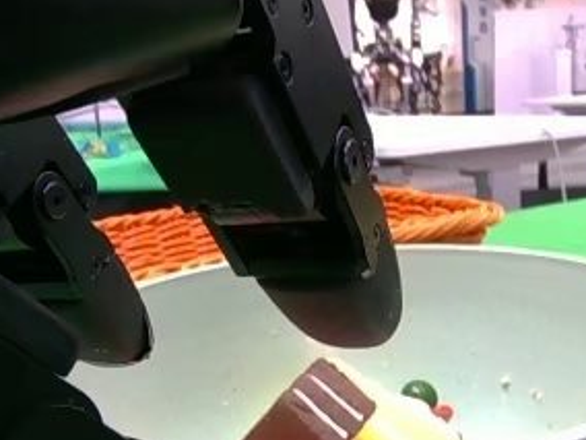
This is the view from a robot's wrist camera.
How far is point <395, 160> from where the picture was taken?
About 128.9 cm.
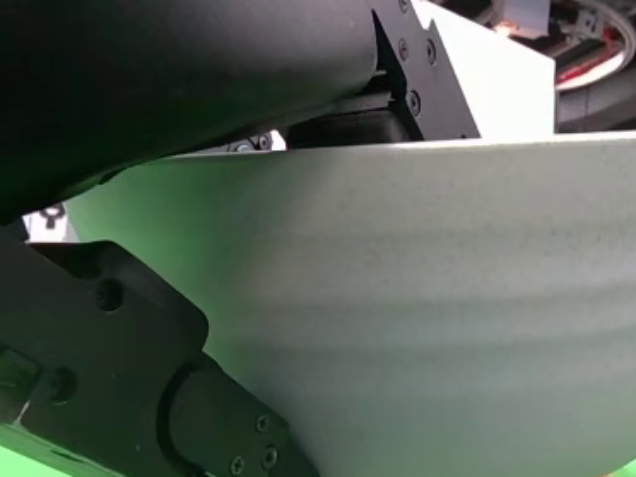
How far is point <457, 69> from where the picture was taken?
About 235.4 cm.
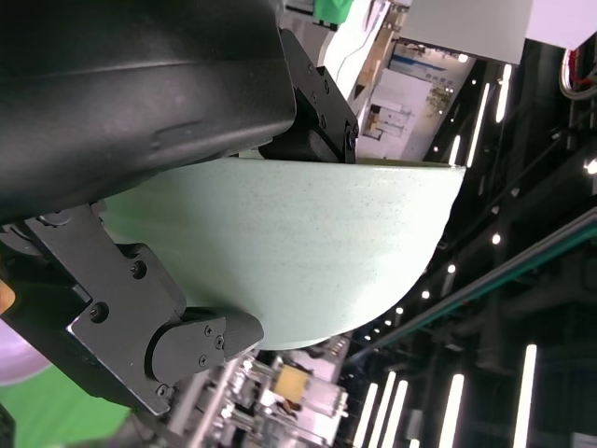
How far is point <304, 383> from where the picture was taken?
About 153.7 cm.
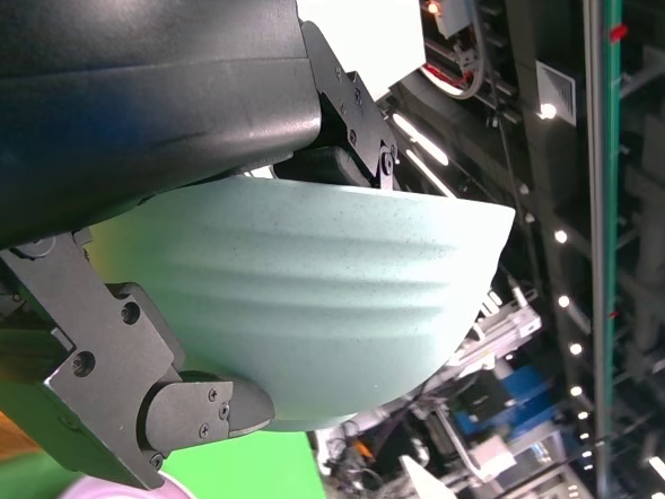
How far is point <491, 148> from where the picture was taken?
About 545.7 cm.
